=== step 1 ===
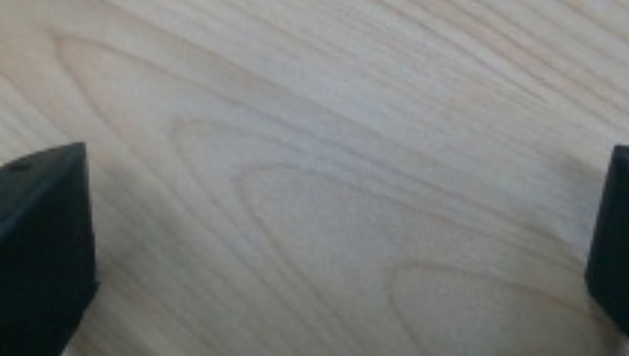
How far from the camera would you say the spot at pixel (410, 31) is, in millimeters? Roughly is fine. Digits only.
124

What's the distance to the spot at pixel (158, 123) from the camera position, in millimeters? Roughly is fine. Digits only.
113

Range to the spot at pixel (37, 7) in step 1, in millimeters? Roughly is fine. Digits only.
123

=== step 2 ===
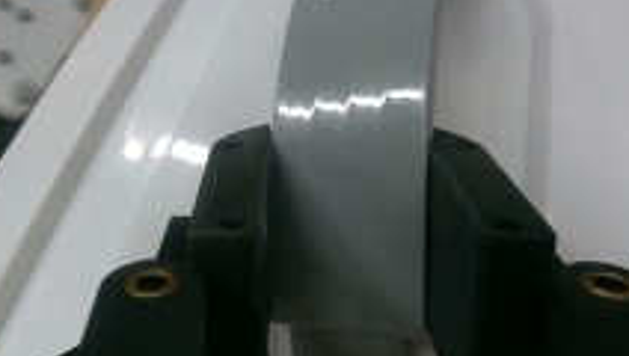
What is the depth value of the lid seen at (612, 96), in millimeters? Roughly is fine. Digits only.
180

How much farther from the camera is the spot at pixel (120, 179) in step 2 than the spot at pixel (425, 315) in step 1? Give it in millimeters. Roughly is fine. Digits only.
72

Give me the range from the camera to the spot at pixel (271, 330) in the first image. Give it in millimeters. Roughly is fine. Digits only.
98

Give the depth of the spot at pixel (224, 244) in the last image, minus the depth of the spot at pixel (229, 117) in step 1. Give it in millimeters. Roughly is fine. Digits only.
-38

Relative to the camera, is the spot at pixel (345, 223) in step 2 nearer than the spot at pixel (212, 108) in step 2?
Yes.

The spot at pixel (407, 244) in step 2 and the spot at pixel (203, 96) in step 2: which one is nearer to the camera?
spot at pixel (407, 244) in step 2

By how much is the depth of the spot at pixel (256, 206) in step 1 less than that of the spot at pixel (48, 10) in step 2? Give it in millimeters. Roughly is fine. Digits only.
97

